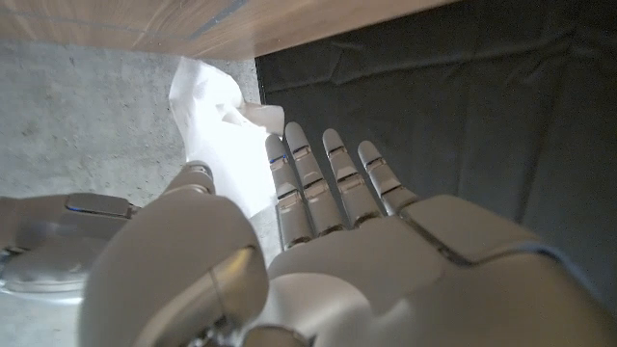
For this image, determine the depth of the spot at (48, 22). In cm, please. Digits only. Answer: 39.0
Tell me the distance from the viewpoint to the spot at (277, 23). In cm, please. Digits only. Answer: 41.9
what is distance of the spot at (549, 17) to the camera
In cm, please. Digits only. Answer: 29.5
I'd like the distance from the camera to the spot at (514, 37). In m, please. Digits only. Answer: 0.321
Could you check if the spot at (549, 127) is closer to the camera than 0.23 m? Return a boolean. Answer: False
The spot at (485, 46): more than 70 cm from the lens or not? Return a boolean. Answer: False
